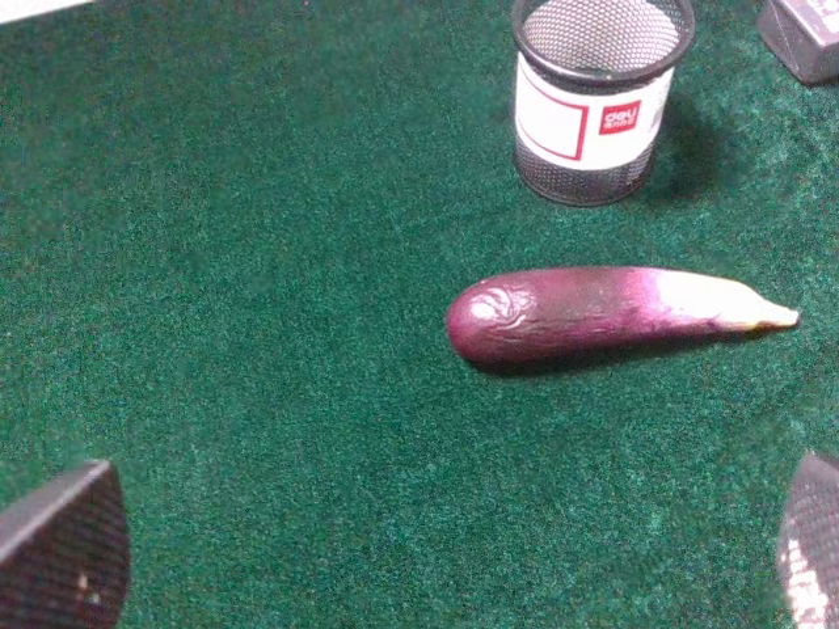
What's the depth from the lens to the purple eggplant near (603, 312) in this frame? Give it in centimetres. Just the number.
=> 37.6
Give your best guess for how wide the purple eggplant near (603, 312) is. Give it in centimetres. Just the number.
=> 3.8
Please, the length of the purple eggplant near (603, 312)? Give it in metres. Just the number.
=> 0.153
